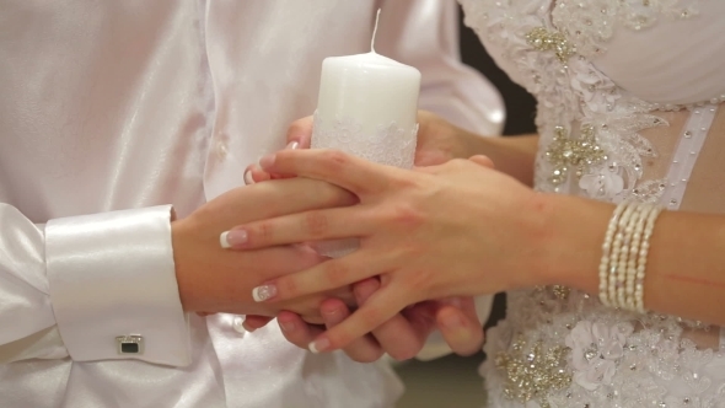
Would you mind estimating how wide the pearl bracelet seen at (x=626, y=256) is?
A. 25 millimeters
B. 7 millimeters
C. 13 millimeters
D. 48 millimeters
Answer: A. 25 millimeters
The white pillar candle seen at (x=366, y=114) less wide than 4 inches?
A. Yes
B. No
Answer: A. Yes
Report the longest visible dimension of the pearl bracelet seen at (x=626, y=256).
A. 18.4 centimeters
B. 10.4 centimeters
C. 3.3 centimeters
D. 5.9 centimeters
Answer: D. 5.9 centimeters
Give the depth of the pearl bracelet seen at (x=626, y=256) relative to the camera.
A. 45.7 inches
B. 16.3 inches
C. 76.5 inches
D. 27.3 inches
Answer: D. 27.3 inches
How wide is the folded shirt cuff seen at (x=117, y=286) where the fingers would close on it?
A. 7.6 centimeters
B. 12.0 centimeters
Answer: A. 7.6 centimeters
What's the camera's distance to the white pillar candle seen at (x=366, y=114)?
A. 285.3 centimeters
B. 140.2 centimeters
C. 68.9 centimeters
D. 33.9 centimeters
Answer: C. 68.9 centimeters
